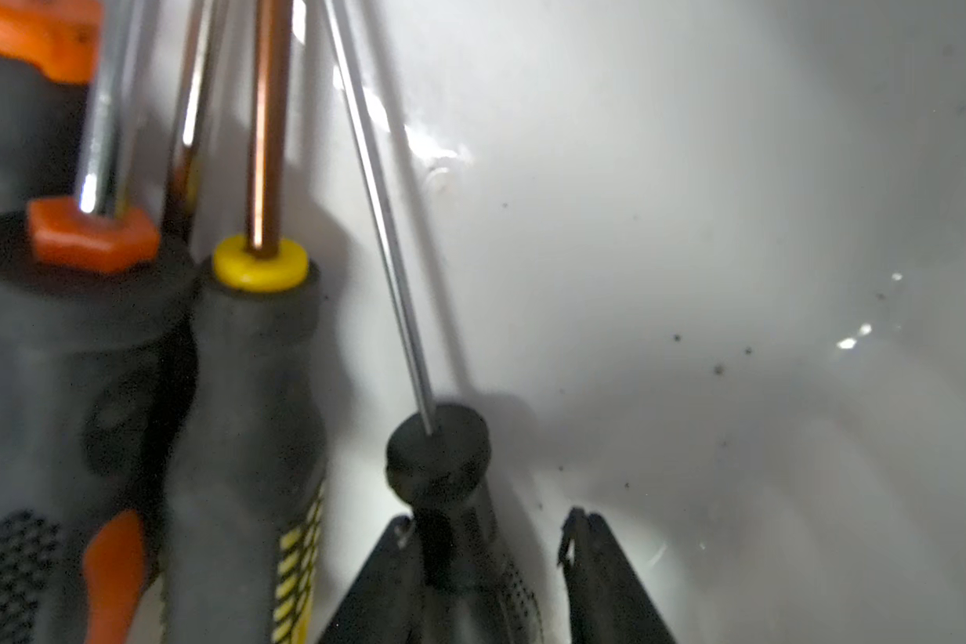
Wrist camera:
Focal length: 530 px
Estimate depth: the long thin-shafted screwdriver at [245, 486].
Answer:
~8.4cm
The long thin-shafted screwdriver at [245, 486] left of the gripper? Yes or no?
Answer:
yes
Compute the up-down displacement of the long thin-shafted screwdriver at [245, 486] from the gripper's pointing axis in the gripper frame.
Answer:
1.9cm up
